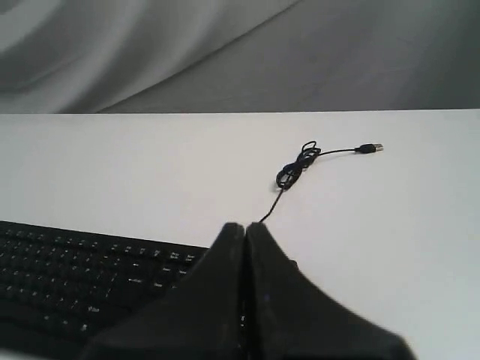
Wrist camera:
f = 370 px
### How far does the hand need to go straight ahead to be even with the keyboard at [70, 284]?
23.4 centimetres

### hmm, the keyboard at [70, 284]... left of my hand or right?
left

